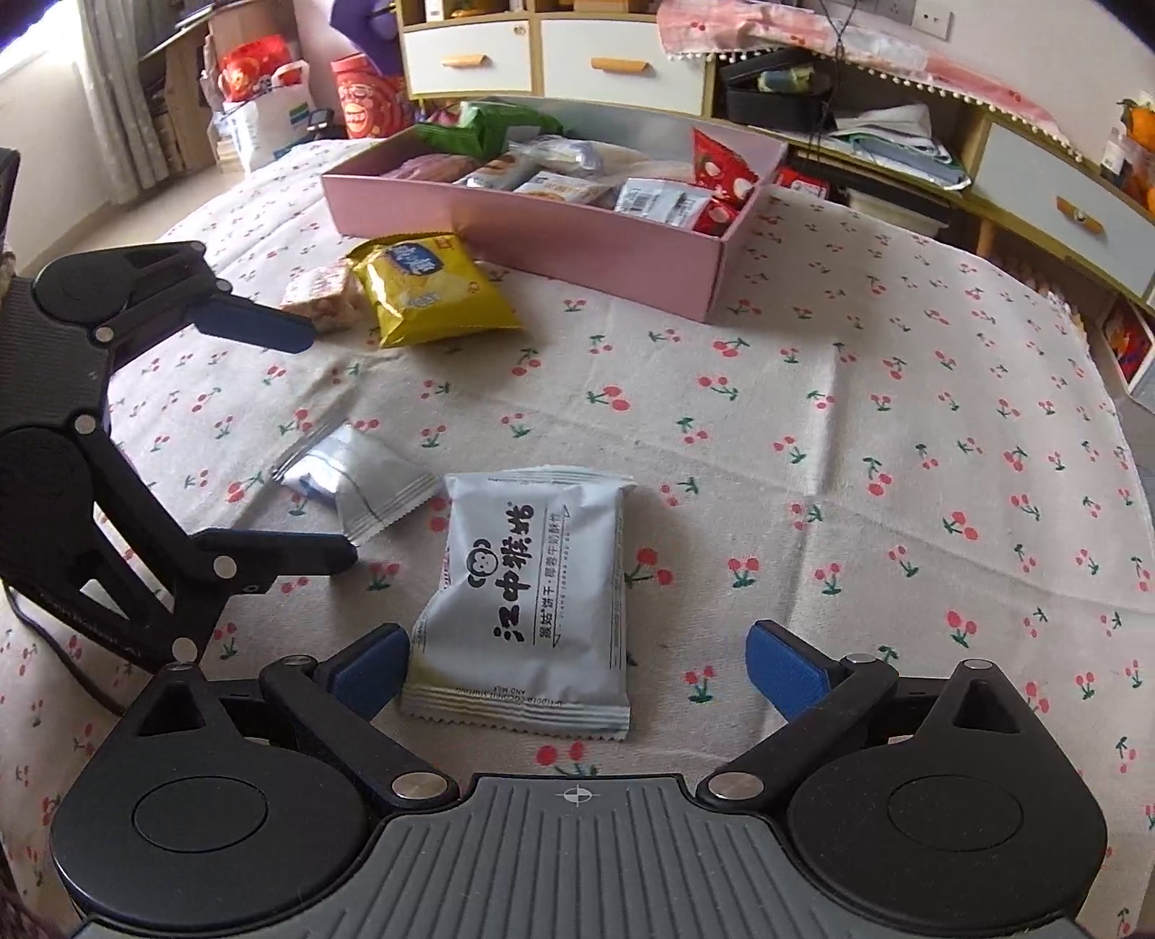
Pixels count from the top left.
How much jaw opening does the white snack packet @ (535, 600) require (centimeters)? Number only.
5
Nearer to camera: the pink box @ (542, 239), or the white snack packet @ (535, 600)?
white snack packet
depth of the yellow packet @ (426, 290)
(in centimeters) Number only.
22
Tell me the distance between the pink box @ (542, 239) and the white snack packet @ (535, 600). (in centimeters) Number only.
18
